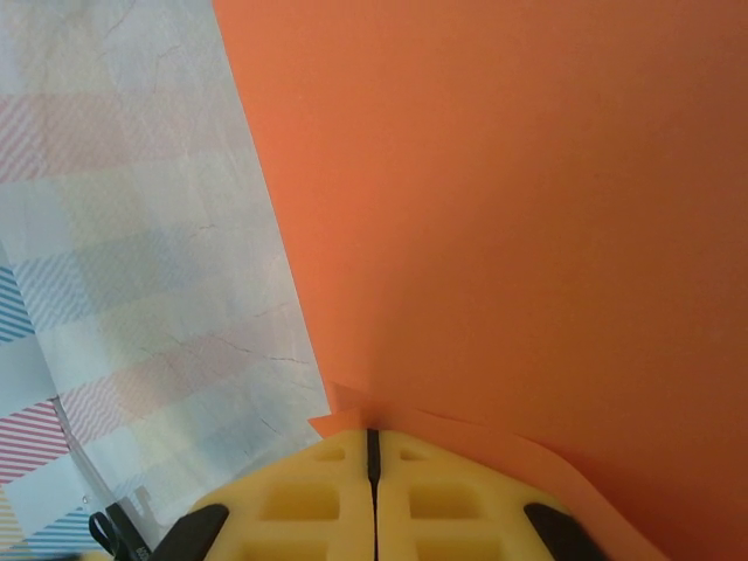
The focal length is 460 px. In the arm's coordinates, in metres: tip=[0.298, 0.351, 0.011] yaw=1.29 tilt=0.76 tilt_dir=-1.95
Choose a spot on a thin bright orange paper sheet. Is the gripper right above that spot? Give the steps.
Thin bright orange paper sheet: at (507, 181)
Going straight down, the gripper lands at: (383, 449)
Gap right in the picture ≈ 0.023 m
Gap up in the picture ≈ 0.058 m
Picture right, in the arm's axes = (cos(yaw), sin(yaw)) = (cos(1.29), sin(1.29)) = (0.277, 0.961)
Picture up, in the arm's axes = (-sin(yaw), cos(yaw)) = (-0.961, 0.277)
Move = gap right × picture right + gap up × picture up = 0.023 × (0.277, 0.961) + 0.058 × (-0.961, 0.277) = (-0.049, 0.038) m
New position = tip + move = (0.298, 0.351) + (-0.049, 0.038) = (0.249, 0.389) m
Distance to move = √((-0.049)² + 0.038²) = 0.062 m
Lined up (within 0.02 m)? 0.062 ≥ 0.02, so no
